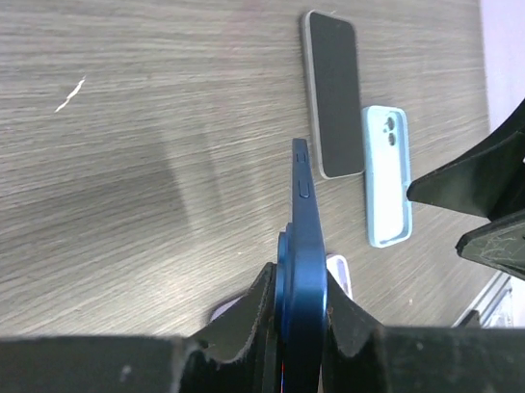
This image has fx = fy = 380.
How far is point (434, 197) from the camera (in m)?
0.282
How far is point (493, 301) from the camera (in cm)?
71.5
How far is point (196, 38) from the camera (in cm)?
25.5
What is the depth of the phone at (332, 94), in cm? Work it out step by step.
Physical size ≈ 14.6 cm
Edge pixels: (327, 14), (339, 177)
Apparent size = √((339 - 327)² + (177 - 14)²) = 163 px
Depth = focal length · physical size / apparent size = 380 · 14.6 / 163 = 34.0 cm
